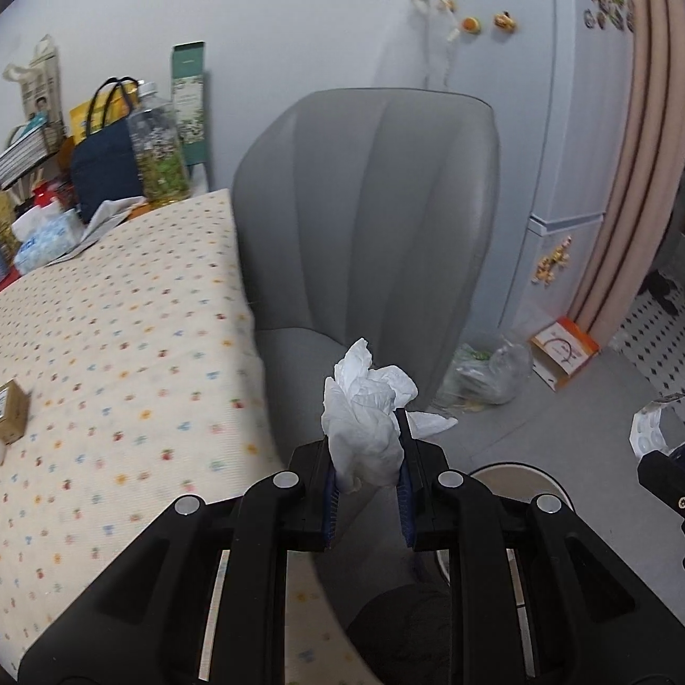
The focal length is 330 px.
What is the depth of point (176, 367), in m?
0.198
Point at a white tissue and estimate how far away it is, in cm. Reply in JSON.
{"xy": [363, 395], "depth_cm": 11.4}
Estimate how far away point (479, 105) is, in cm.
31.3
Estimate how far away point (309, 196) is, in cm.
50.7
